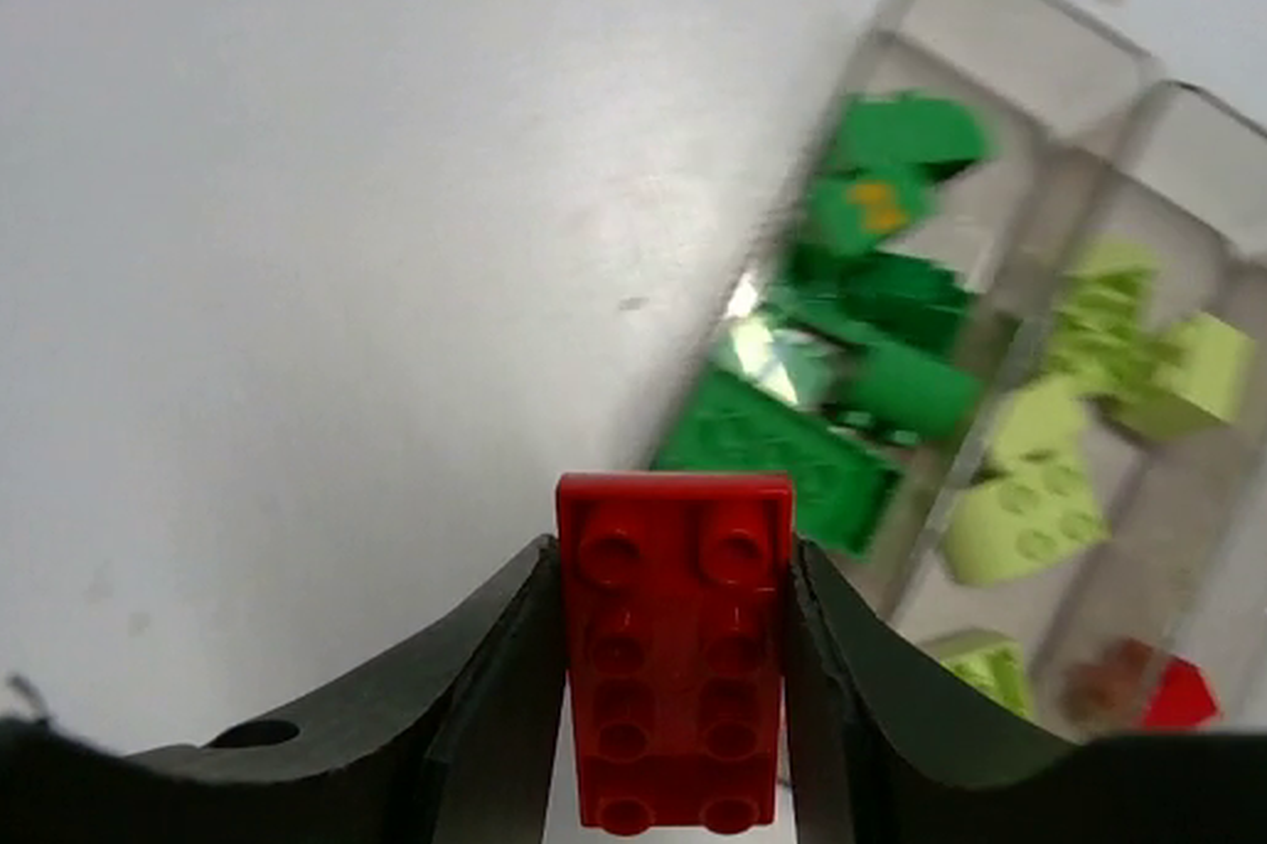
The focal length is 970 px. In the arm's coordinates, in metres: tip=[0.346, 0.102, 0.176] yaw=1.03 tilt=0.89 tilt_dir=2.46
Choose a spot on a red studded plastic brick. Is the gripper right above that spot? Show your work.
Red studded plastic brick: pixel (672, 557)
Spot straight below the gripper: (678, 562)
Error right in the image ≈ -0.002 m
Error up in the image ≈ 0.002 m
Image right, in the arm's axes = (cos(yaw), sin(yaw)) = (cos(1.03), sin(1.03)) = (0.515, 0.857)
Image up, in the arm's axes = (-sin(yaw), cos(yaw)) = (-0.857, 0.515)
Move = error right * image right + error up * image up = -0.002 * (0.515, 0.857) + 0.002 * (-0.857, 0.515) = (-0.003, -0.001) m
New position = tip + move = (0.346, 0.102) + (-0.003, -0.001) = (0.343, 0.101) m
Length of the move = sqrt((-0.003)^2 + (-0.001)^2) = 0.003 m
Lined up (within 0.02 m)? 0.003 < 0.02, so yes
